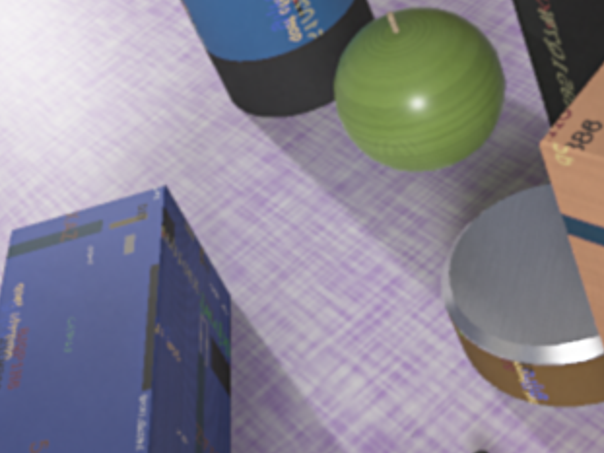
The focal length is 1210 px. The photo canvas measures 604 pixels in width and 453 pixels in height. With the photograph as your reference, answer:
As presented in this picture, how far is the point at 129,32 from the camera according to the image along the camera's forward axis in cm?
72.8

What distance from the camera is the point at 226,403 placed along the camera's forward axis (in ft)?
1.633

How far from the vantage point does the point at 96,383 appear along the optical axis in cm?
43.3

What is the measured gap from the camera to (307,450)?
47.7 cm

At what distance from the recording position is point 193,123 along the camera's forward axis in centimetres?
64.3

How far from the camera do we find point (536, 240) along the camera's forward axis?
463 mm

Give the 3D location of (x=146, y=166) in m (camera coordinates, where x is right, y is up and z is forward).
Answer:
(-0.082, 0.031, 0.631)

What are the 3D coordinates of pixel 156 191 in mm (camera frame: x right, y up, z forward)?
(-60, 14, 495)

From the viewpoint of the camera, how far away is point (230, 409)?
0.501 meters

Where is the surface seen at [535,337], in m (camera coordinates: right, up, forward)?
(0.080, -0.038, 0.434)

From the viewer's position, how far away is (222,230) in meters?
0.578

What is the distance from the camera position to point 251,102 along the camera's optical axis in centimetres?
62.0
